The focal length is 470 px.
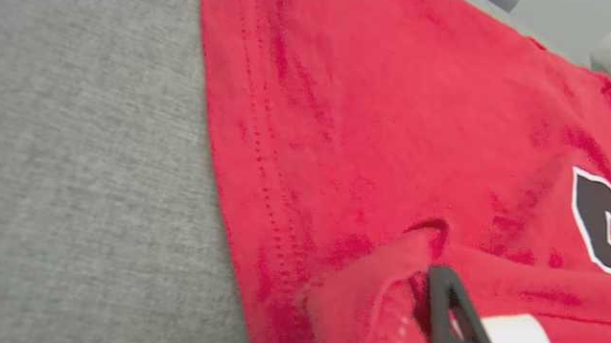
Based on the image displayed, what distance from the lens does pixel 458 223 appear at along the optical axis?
146 mm

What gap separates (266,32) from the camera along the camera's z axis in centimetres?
15.5

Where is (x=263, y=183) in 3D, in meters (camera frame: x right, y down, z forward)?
(-0.011, 0.003, 0.131)

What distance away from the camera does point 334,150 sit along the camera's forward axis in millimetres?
140

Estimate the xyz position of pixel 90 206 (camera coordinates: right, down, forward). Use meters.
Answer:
(-0.046, 0.008, 0.118)

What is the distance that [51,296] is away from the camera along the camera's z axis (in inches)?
4.19

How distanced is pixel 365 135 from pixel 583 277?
8.2 centimetres

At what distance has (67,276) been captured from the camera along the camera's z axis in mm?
109

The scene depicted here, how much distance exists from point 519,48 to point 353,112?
118mm

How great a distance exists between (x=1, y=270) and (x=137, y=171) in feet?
0.11

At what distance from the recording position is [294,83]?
0.15 meters

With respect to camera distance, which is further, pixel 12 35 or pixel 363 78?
pixel 363 78

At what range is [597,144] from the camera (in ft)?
0.65

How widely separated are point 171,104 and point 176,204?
0.03 m

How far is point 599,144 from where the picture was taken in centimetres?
20.0

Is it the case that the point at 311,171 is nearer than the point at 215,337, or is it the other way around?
the point at 215,337

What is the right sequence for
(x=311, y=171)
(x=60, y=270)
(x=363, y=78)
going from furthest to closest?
(x=363, y=78) > (x=311, y=171) > (x=60, y=270)

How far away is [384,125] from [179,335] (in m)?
0.09

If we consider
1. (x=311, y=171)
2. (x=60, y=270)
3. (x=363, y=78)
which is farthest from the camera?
(x=363, y=78)

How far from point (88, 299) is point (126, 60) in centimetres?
6.5

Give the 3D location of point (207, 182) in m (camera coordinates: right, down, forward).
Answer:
(-0.024, 0.003, 0.132)

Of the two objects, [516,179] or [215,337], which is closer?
[215,337]

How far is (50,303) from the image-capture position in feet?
0.35
